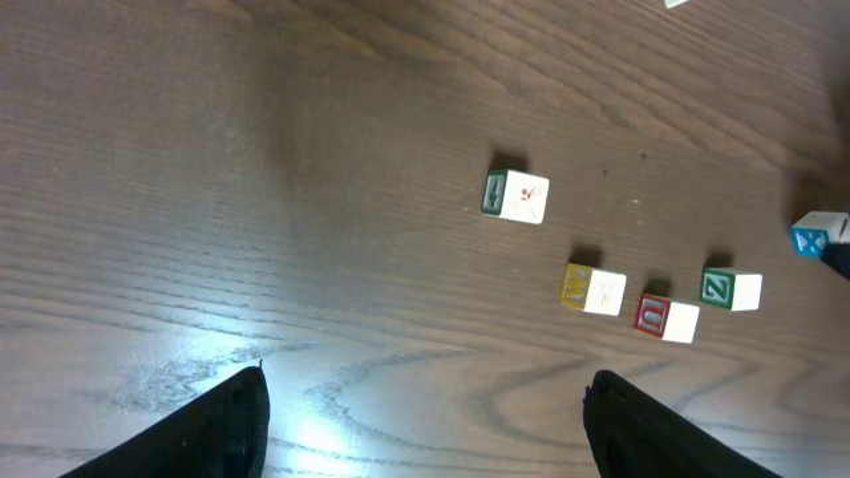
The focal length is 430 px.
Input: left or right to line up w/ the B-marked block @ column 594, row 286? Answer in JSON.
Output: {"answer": "right"}
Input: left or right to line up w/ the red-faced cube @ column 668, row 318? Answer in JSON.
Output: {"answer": "right"}
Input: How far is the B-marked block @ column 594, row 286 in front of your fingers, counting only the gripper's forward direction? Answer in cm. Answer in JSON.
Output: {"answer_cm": 18.2}
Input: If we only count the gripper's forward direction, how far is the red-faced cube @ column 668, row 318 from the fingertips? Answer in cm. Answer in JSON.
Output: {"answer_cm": 19.2}
